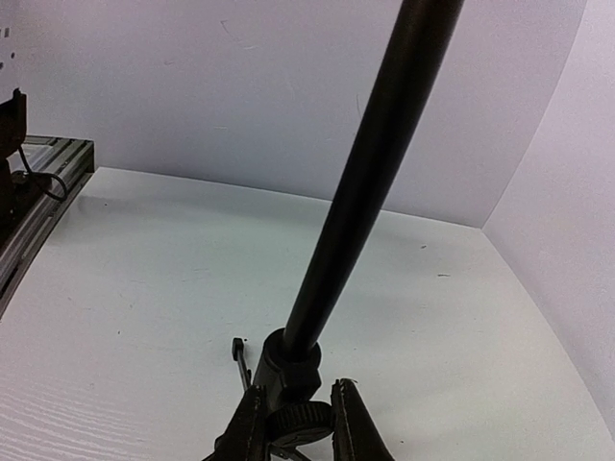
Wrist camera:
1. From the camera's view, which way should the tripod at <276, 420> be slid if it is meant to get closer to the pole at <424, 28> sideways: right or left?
Right.
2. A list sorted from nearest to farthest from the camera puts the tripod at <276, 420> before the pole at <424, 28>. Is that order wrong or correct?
Wrong.
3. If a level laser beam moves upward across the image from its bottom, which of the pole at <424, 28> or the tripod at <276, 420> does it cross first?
The tripod.
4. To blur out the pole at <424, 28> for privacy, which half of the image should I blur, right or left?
Right.
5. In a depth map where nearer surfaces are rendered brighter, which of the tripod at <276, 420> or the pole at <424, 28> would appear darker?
The tripod.
